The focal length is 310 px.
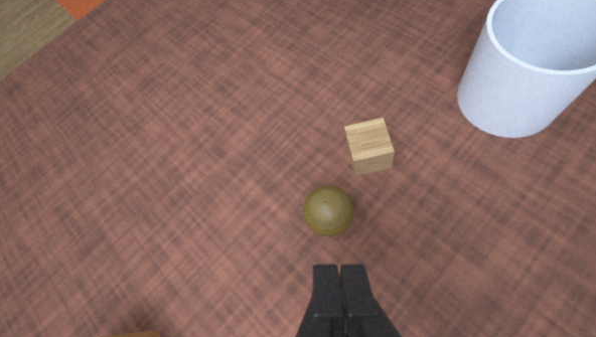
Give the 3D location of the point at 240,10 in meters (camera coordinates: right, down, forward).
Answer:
(-0.070, -0.196, 0.391)

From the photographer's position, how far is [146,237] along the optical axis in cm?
29.6

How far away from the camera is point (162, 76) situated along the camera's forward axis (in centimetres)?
37.3

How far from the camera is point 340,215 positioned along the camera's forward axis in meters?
0.23

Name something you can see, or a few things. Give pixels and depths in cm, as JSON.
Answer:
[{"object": "cube", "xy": [369, 146], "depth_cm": 24.8}, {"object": "mug", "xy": [542, 41], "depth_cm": 25.1}, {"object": "ball", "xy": [328, 210], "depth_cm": 22.8}]

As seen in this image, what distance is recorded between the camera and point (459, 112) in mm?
278

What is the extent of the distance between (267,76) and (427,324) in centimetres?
27.3

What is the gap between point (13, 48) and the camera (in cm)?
169.7

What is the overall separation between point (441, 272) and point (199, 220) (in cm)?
20.8

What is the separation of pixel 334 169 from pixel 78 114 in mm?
310

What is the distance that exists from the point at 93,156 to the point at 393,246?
0.32 m

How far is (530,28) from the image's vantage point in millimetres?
247

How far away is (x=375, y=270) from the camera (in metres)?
0.24

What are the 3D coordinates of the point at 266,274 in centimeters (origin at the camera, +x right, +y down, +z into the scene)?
(-2.5, 8.7, 26.0)

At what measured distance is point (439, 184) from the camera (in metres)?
0.26
